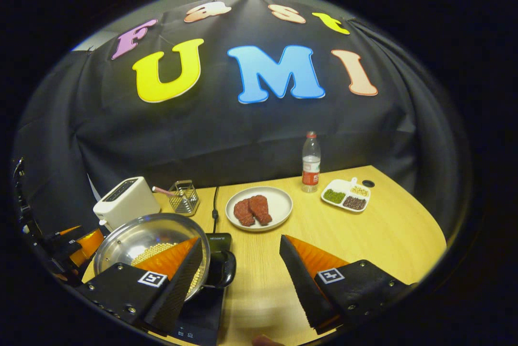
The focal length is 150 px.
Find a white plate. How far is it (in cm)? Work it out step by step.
Location: (277, 197)
Edges: (225, 209), (291, 209)
Size in pixels = 291 - 225 = 66 px
Real size ≈ 20.2 cm
Depth = focal length · real size / size in pixels = 150 · 20.2 / 66 = 45.9 cm
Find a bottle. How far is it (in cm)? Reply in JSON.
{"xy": [311, 152], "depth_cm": 44.1}
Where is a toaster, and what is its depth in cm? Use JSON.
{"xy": [128, 202], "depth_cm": 34.9}
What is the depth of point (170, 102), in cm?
49.8
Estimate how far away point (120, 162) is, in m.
0.58
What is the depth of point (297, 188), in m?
0.55
